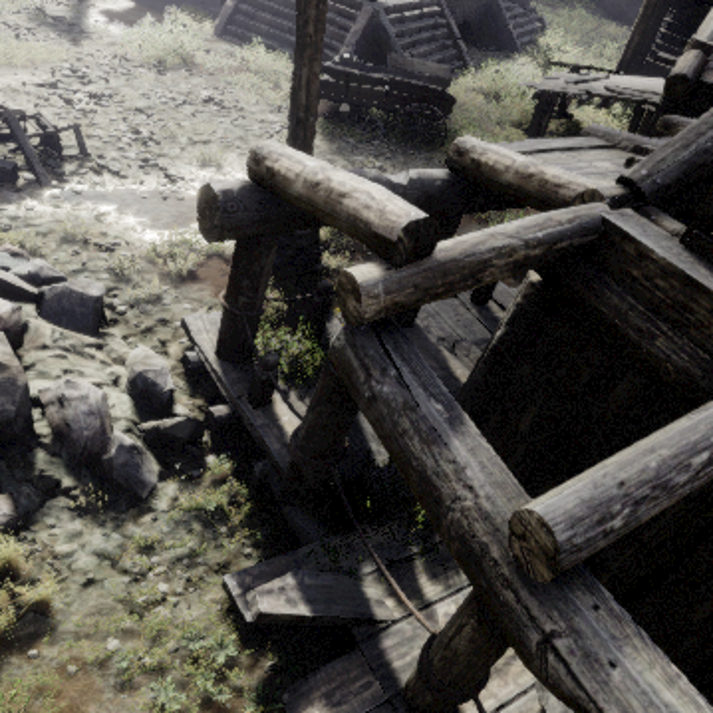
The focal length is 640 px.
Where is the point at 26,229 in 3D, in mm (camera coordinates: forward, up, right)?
(9910, 1736, -4637)

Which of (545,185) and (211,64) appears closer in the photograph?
(545,185)

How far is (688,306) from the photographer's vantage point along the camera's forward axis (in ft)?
15.3

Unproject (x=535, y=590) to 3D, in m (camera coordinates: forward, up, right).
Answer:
(3.34, -1.31, 1.00)

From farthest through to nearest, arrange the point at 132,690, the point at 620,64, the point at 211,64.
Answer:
the point at 620,64, the point at 211,64, the point at 132,690

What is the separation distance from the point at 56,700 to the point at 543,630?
11.8 feet

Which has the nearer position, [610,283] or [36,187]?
[610,283]

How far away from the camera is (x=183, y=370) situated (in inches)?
318

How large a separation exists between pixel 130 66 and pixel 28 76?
2.27 m

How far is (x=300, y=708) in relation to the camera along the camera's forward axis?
15.6 ft

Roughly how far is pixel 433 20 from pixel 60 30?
9.93 m

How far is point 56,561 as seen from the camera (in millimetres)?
5641

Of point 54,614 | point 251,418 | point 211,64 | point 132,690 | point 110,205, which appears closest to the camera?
point 132,690

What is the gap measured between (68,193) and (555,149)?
7.60 m

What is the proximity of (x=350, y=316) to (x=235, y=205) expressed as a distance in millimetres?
2164

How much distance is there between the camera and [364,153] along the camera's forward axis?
14183mm

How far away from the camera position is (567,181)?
6.03 m

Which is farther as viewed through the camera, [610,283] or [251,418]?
[251,418]

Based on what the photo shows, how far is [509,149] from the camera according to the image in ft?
24.0

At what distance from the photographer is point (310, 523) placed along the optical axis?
19.9ft

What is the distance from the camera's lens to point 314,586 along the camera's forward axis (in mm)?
5261

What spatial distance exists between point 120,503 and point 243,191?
3.18 m

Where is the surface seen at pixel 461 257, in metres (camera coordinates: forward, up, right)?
(4.73, 0.71, 0.80)
